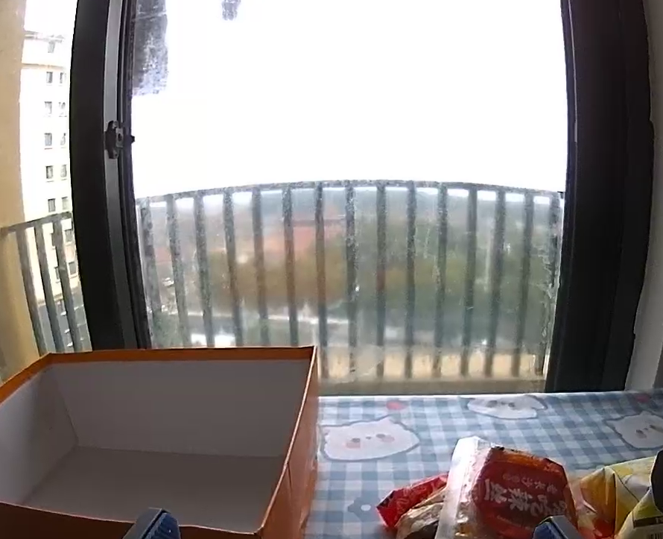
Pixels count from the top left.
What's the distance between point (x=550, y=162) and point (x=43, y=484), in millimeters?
783 mm
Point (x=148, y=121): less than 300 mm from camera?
no
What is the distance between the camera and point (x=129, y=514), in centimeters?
31.0 cm
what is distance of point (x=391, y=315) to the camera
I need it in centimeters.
71.1 cm
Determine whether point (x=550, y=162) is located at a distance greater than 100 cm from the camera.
no
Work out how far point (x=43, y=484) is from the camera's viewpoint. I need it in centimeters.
34.0 cm
